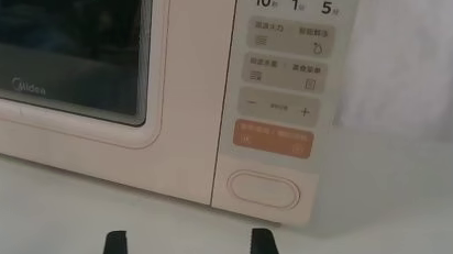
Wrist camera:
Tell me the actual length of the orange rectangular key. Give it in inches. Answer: 2.3 inches.
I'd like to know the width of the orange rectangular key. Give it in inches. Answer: 0.9 inches.
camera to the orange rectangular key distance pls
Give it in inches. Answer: 13.0 inches.
